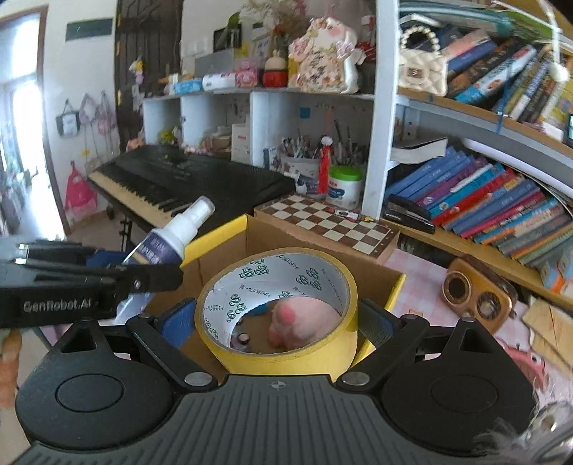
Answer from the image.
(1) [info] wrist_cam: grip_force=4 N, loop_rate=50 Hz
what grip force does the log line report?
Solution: 4 N
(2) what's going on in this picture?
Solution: a black gripper is holding a roll of tape over an open box on a table, in a cluttered room with bookshelves and a keyboard.
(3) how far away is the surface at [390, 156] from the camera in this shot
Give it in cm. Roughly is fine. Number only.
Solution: 49
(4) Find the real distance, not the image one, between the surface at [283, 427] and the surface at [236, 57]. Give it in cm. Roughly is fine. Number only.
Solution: 116
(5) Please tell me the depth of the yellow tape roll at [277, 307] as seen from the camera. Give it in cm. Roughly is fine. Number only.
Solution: 29
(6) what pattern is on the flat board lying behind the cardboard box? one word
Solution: checkered
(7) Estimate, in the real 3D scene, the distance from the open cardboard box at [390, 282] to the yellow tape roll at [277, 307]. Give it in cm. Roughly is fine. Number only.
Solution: 13
